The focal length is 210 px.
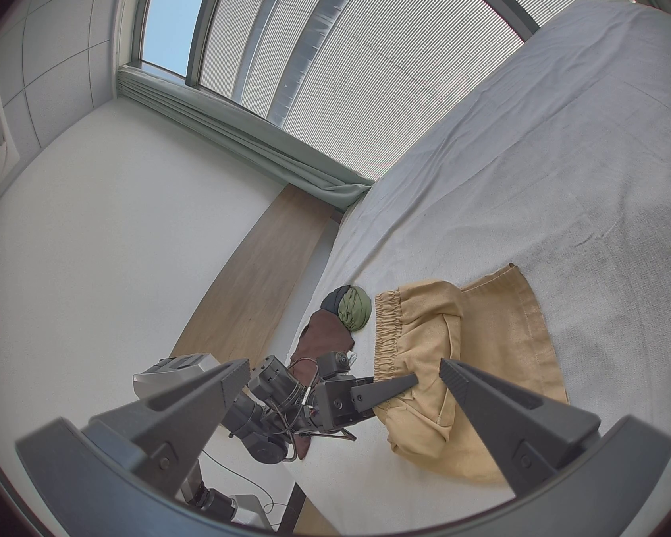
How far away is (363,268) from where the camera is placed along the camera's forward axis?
709mm

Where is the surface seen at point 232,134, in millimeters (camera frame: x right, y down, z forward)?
(-700, -886, 1141)

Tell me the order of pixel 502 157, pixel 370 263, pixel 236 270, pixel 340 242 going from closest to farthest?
pixel 502 157 → pixel 370 263 → pixel 236 270 → pixel 340 242

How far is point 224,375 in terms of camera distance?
0.247ft

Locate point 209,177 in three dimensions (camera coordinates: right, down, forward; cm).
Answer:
(-85.4, -60.3, 118.9)

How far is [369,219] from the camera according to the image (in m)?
0.94

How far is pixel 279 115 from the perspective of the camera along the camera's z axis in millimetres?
1107

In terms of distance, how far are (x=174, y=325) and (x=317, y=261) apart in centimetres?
86.1

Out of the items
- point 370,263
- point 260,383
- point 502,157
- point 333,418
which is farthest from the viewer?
point 370,263

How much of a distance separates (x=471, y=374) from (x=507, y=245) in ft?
0.96

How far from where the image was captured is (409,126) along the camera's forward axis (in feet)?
3.16

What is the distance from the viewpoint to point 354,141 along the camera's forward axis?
1.12 metres

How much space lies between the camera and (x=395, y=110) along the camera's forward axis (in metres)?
0.92

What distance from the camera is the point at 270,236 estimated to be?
119.1cm

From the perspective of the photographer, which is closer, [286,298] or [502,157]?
[502,157]

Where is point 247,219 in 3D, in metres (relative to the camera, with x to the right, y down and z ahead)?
(-0.546, -0.296, 1.199)

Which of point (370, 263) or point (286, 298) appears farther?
point (286, 298)

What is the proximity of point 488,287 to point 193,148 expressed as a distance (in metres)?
1.83

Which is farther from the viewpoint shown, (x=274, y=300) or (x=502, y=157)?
(x=274, y=300)

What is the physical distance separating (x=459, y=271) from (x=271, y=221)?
113.2 centimetres

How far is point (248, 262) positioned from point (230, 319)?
31.8 centimetres

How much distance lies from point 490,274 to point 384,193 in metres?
0.79

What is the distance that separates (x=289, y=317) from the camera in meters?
1.07
